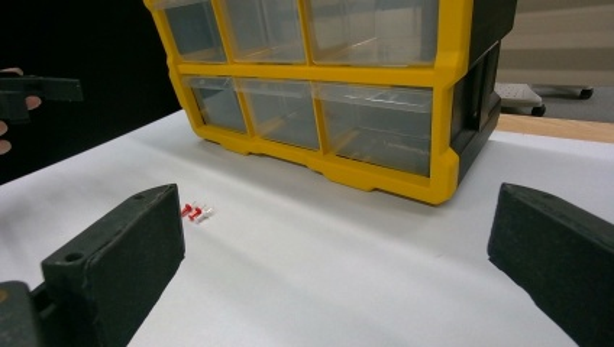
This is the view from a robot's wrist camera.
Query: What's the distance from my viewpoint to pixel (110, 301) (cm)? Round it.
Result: 6 centimeters.
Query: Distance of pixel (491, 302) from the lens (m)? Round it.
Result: 0.19 meters.
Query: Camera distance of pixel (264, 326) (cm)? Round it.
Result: 21 centimeters.
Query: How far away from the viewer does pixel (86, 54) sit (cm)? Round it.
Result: 83 centimeters.
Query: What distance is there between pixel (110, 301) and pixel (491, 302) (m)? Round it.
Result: 0.21 meters.
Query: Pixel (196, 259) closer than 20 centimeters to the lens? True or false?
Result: False.
